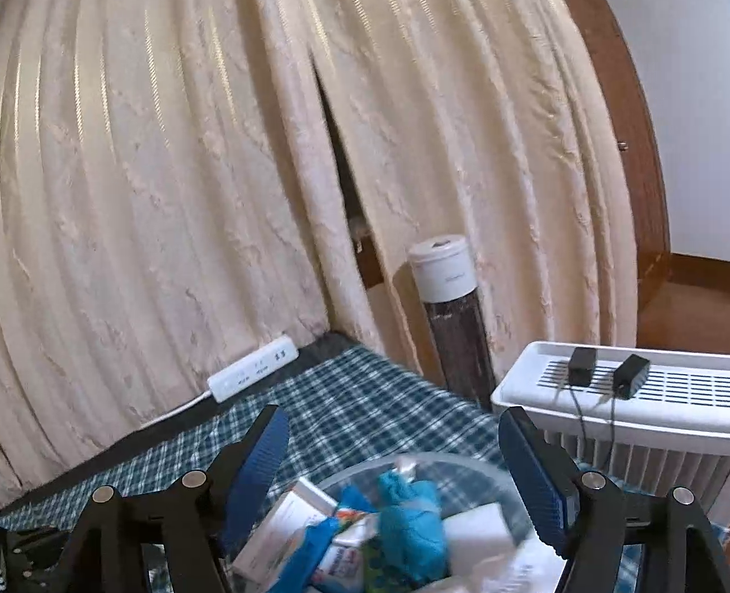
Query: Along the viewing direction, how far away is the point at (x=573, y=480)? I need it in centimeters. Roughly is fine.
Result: Maybe 6 cm.
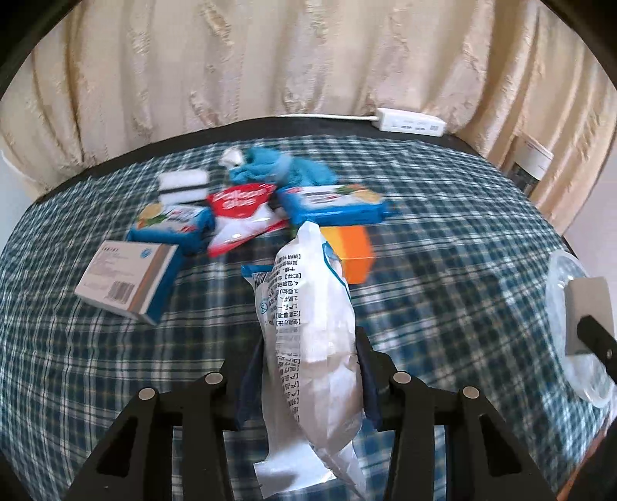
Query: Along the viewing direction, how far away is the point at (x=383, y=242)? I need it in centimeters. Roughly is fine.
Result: Maybe 21 cm.
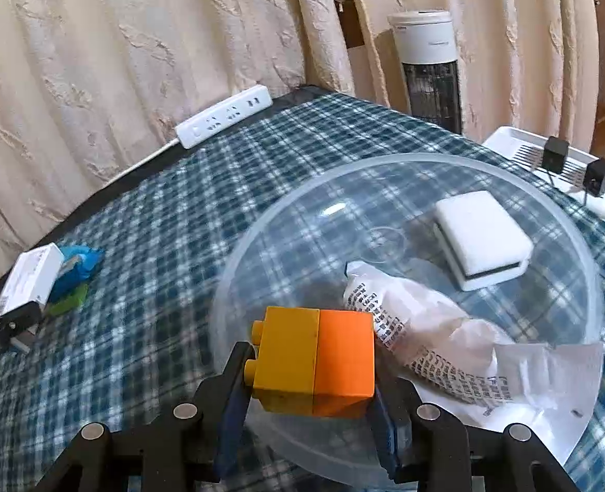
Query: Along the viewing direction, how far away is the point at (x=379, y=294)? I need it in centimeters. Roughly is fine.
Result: Maybe 15 cm.
